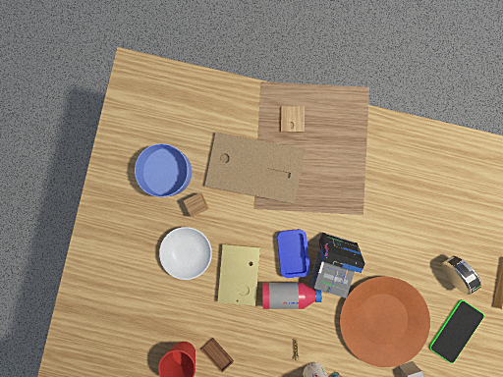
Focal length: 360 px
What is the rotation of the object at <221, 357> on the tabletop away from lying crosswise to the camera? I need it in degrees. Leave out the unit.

48

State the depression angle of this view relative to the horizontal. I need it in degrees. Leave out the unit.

89

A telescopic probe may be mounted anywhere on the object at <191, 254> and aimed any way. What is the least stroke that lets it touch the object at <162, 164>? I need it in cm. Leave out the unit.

7.7

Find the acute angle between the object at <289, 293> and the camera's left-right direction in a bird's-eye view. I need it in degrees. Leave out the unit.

0

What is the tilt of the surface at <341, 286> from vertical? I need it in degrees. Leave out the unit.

90

